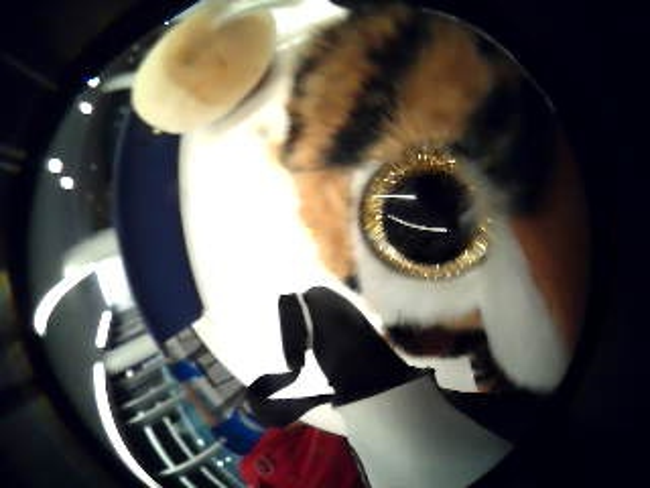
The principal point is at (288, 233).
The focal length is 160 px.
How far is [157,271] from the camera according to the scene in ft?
0.529

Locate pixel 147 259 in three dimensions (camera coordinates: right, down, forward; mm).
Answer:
(-175, 32, 151)

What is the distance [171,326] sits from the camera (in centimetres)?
16.9

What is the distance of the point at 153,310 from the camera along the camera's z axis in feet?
0.494

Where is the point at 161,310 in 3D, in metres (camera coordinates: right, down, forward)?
(-0.171, 0.103, 0.161)

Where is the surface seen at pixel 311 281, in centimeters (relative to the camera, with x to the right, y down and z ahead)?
(1.5, 3.1, 10.0)

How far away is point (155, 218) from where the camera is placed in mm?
161

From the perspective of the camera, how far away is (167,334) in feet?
0.529

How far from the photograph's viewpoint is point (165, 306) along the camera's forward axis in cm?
16.6

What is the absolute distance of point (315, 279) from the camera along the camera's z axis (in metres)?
0.098

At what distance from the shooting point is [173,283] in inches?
7.07

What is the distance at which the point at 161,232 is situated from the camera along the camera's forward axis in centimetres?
16.8
